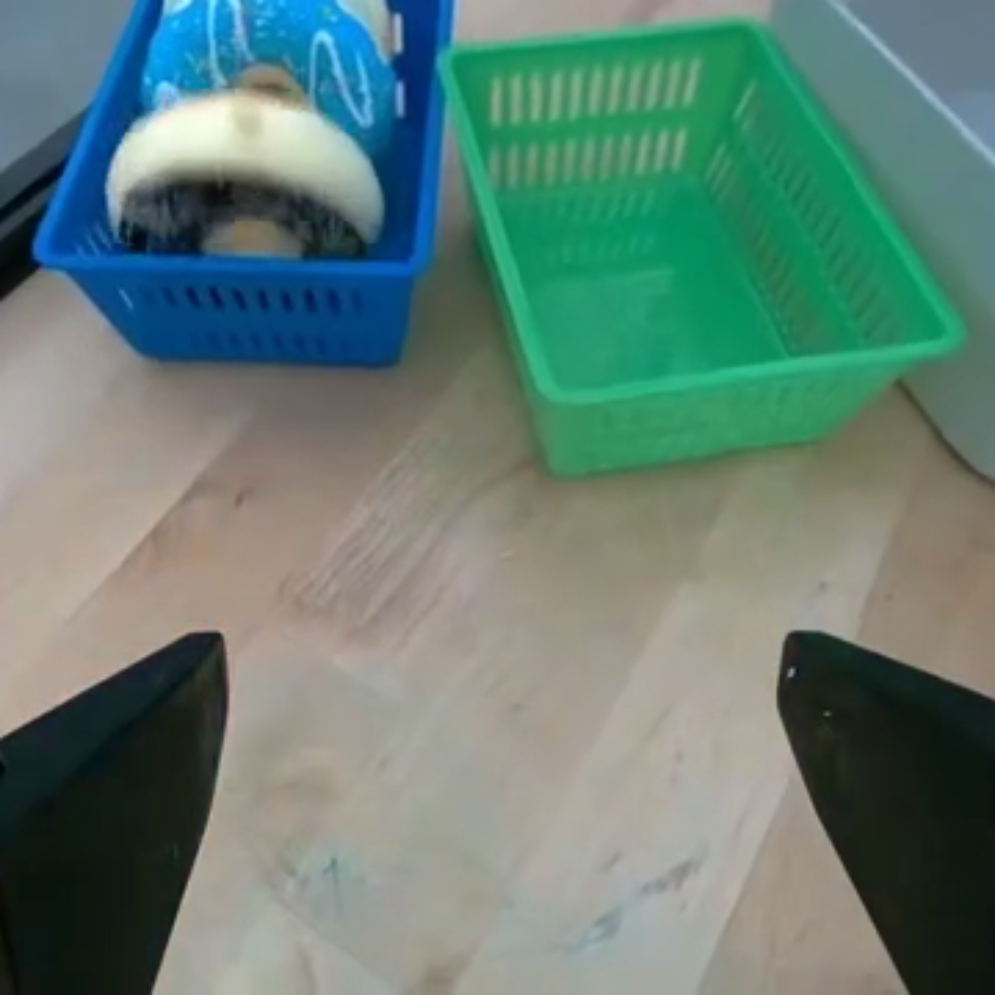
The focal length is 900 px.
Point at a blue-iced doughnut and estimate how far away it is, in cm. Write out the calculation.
Pixel: (194, 51)
Opposite edges: (145, 78), (393, 78)
Apparent size = 393 − 145 = 248 px
Physical size ≈ 8.0 cm
Depth = focal length × physical size / apparent size = 900 × 8.0 / 248 = 29.0 cm
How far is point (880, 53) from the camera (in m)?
0.25
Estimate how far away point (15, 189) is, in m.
0.32
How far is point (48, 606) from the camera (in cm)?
25.6
